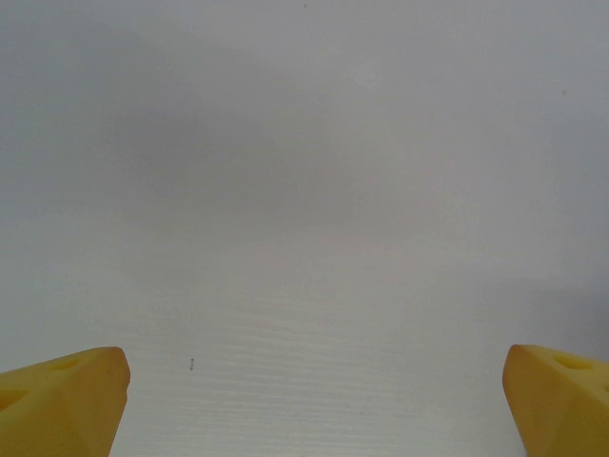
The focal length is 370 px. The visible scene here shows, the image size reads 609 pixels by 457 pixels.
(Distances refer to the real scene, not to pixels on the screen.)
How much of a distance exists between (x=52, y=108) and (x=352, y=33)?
189 mm

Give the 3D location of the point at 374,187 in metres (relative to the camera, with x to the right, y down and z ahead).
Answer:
(0.047, -0.027, 0.241)

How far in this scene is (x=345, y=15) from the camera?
10.06 inches

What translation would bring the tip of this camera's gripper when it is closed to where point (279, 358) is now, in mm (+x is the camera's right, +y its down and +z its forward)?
(-14, 37, 111)

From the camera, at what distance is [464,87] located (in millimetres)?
280

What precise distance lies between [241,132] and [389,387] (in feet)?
0.572

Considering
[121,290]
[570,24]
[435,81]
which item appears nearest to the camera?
[121,290]

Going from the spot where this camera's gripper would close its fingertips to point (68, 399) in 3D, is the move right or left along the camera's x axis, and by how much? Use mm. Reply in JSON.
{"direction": "left", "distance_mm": 48}

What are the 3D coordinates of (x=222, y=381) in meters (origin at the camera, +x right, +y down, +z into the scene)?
(-0.041, 0.079, 0.193)

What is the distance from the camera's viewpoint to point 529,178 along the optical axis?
11.27 inches

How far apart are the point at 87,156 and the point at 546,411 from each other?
21.0cm

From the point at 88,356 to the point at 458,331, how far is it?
223 mm

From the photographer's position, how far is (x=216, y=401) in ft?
0.625

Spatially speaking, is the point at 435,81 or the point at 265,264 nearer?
the point at 265,264

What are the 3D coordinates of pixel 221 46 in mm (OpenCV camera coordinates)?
(-48, -109, 223)

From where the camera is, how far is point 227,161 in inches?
8.37

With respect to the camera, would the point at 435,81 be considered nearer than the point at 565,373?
No

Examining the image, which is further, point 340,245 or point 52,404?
point 340,245

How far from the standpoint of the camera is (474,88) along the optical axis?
283mm

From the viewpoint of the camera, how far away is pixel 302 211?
0.729ft

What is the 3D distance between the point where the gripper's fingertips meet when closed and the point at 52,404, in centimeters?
5.4

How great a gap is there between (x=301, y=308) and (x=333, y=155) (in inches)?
3.80

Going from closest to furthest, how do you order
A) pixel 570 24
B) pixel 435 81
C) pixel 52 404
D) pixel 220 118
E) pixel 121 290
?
pixel 52 404, pixel 121 290, pixel 220 118, pixel 435 81, pixel 570 24

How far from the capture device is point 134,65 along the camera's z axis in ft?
0.671

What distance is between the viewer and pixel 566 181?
0.299 meters

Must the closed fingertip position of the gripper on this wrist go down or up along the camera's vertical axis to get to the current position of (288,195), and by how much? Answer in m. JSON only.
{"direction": "up", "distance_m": 0.054}

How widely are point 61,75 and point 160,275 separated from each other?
0.116 meters
